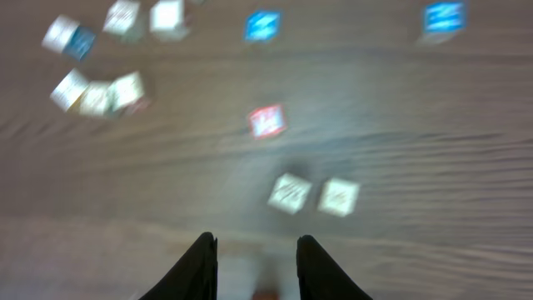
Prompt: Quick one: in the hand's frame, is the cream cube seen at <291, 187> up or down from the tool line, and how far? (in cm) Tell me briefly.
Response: It's 8.0 cm down in the gripper's frame.

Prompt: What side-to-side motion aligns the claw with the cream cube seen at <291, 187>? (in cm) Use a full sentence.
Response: To be in line with the cream cube seen at <291, 187>, the fingertips should slide 2.7 cm to the right.

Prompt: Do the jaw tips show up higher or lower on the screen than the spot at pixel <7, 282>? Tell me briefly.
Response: In the photo, the jaw tips appear higher than the spot at pixel <7, 282>.

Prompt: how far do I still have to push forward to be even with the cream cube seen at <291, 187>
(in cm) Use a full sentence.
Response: For the fingertips to be even with the cream cube seen at <291, 187>, the arm must advance 16.4 cm.

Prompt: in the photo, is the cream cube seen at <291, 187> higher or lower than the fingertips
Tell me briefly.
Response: The cream cube seen at <291, 187> is higher in the photo.

